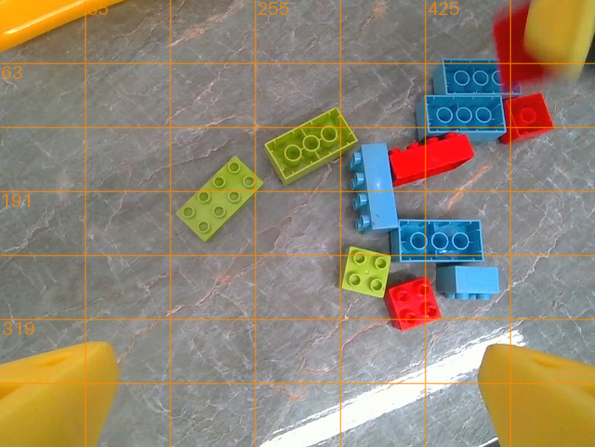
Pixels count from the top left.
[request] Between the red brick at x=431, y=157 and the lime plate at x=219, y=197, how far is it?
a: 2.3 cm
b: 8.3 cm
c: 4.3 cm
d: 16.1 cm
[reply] d: 16.1 cm
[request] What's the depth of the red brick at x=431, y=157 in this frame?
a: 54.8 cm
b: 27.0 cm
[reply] b: 27.0 cm
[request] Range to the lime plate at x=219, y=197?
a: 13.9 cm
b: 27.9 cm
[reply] b: 27.9 cm
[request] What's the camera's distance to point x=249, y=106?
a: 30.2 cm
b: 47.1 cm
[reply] a: 30.2 cm
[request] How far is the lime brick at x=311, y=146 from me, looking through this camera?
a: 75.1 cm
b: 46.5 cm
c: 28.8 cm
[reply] c: 28.8 cm
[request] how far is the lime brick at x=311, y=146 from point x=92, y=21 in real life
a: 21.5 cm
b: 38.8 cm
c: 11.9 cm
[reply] a: 21.5 cm
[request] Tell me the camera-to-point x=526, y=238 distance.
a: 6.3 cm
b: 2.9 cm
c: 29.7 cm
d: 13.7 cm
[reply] c: 29.7 cm
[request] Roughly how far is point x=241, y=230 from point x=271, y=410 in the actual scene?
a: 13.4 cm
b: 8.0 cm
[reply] a: 13.4 cm
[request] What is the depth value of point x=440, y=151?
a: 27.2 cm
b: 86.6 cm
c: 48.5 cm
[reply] a: 27.2 cm
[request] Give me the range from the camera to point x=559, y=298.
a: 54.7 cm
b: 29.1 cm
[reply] b: 29.1 cm
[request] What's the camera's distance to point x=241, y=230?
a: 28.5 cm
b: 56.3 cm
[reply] a: 28.5 cm
